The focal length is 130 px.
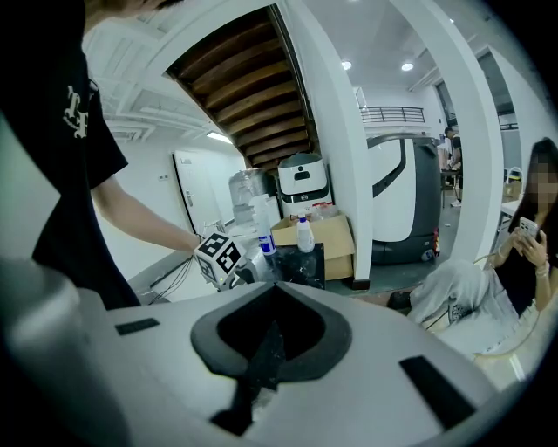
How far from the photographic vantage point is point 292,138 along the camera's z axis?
6.617 ft

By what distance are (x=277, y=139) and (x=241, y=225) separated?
161.5cm

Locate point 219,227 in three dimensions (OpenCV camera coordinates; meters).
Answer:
(-0.308, 0.034, 0.636)

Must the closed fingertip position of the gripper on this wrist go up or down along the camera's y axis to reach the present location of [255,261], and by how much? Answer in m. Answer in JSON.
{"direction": "down", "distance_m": 0.116}

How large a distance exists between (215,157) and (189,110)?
170.4 cm

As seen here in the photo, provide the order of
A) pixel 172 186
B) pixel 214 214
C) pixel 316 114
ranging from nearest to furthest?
pixel 316 114
pixel 172 186
pixel 214 214

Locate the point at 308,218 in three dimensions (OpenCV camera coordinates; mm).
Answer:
(295, -21, 1337)

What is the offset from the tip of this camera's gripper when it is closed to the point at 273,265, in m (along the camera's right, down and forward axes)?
(-0.016, 0.113, 0.364)

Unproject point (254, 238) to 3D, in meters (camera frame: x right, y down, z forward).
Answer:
(-0.263, 0.186, 1.335)

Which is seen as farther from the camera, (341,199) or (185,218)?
(185,218)

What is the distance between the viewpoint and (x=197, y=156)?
2.624 m

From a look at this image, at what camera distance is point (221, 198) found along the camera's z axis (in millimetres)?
3412

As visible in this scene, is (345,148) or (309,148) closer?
(345,148)

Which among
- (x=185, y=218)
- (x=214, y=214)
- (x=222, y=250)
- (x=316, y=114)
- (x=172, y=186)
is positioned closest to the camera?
(x=222, y=250)

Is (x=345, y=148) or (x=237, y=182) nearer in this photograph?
(x=345, y=148)

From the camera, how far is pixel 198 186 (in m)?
2.647

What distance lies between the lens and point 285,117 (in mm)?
1696

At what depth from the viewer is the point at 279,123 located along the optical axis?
69.86 inches

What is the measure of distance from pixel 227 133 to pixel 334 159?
169.4cm

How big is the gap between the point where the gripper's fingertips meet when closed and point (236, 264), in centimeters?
18.7

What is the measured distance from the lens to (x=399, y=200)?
2.501 ft

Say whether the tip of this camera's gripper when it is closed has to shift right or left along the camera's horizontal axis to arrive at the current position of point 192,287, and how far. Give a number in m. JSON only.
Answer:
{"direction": "left", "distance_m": 0.330}

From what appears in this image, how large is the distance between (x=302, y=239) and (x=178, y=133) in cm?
340.3

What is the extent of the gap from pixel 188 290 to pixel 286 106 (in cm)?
215.2

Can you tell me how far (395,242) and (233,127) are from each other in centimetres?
247.3

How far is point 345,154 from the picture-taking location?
0.682 meters

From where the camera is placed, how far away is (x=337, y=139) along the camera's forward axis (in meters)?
0.778
